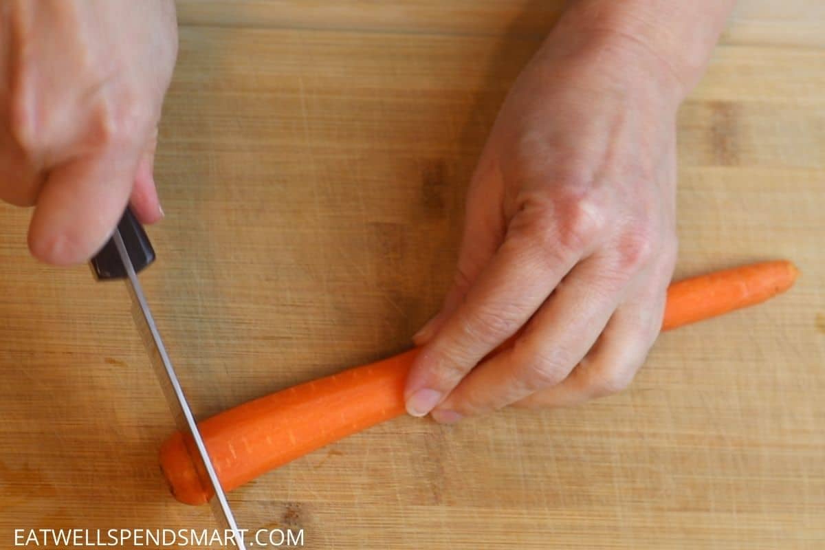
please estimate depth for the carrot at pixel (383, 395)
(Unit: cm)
I'd estimate 40.0 cm.

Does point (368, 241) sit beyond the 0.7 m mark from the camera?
no

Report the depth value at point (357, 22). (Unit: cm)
About 44.6 cm from the camera.

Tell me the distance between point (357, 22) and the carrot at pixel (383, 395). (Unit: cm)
I'd say 14.3 cm.

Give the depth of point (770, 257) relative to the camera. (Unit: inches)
Somewhere near 17.0 in.

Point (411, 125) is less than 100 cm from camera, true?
yes

